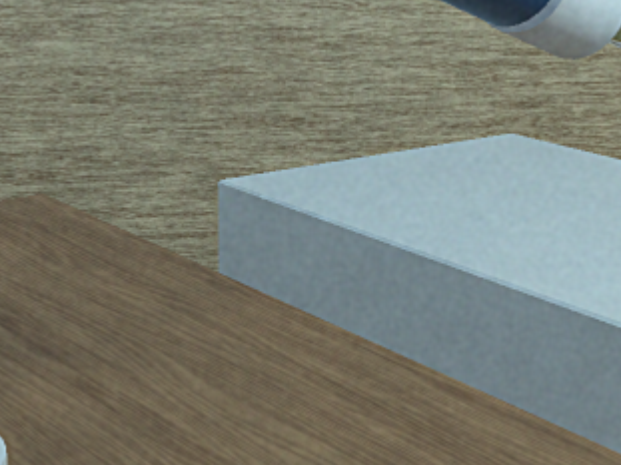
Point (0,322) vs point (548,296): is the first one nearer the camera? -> yep
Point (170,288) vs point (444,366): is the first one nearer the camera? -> yep
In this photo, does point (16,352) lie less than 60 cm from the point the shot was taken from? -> nope
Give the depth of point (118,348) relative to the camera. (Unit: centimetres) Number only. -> 87.6
